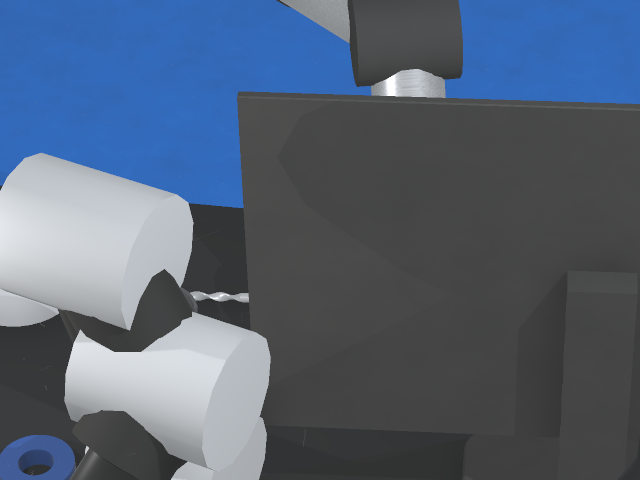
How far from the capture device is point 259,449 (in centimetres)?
219.0

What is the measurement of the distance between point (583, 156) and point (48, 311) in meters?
0.664

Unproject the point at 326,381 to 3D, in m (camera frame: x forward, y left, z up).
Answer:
(2.176, -0.005, -0.118)

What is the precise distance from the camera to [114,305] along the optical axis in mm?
1863

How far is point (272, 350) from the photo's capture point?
84.96 inches

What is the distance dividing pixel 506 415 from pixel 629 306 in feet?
0.595

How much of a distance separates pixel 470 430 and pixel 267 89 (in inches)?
73.74

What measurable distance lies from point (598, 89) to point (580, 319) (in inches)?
77.23

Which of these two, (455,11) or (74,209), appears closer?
(74,209)

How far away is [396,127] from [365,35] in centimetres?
21.7

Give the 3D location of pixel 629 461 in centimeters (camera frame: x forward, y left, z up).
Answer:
(228.4, -27.2, -19.4)

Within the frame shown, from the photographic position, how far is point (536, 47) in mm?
4083

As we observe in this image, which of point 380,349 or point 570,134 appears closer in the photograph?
point 570,134

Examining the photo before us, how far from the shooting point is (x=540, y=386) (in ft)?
7.083

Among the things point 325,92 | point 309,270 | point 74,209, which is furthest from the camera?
point 325,92

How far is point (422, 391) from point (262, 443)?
14.2 cm

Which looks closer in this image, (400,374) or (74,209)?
(74,209)

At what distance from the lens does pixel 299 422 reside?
7.252 feet

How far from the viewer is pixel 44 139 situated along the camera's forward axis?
3.939 meters

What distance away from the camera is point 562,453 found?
217.0 centimetres

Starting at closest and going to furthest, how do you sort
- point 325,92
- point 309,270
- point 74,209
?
point 74,209
point 309,270
point 325,92

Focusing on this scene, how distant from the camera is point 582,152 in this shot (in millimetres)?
1993

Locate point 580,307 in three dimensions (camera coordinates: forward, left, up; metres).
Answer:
(2.062, -0.206, -0.053)
